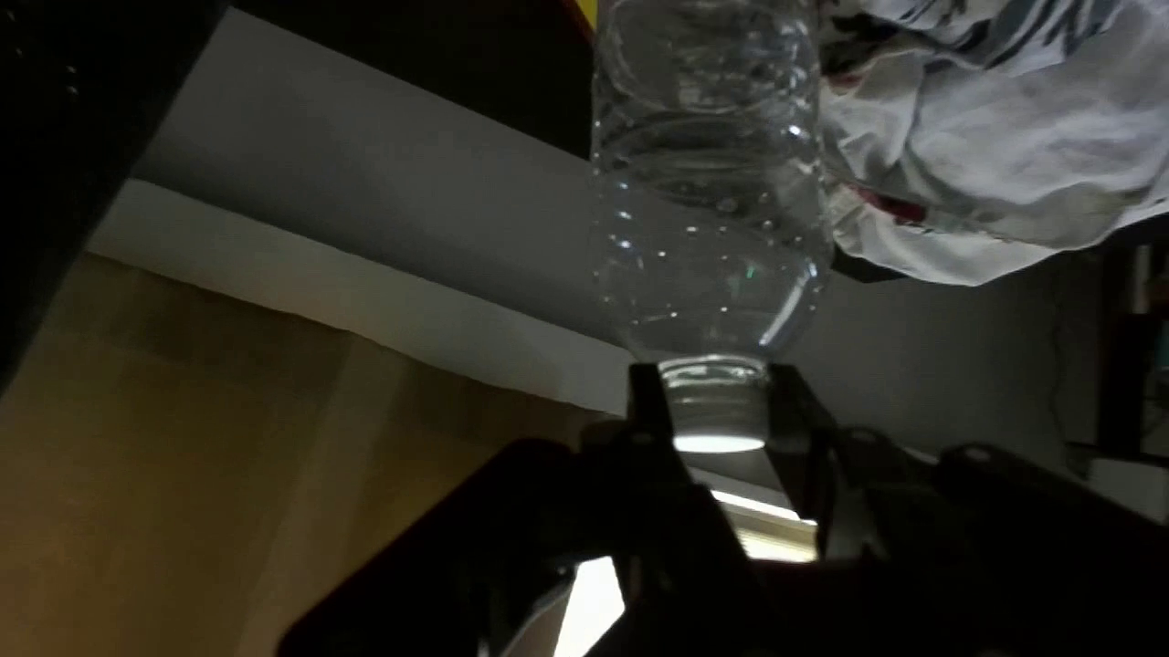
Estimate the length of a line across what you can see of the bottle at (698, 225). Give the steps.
Actual size ≈ 5.4 cm
Edges: (593, 225), (824, 225)
Apparent size = 824 − 593 = 231 px
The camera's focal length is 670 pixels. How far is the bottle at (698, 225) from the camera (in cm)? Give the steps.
Distance from the camera = focal length × actual size ÷ apparent size = 670 × 5.4 ÷ 231 = 15.7 cm
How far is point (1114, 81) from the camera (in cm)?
35.5
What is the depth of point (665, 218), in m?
0.153
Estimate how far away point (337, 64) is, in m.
0.839
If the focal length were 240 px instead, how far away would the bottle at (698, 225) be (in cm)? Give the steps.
Distance from the camera = focal length × actual size ÷ apparent size = 240 × 5.4 ÷ 231 = 5.6 cm
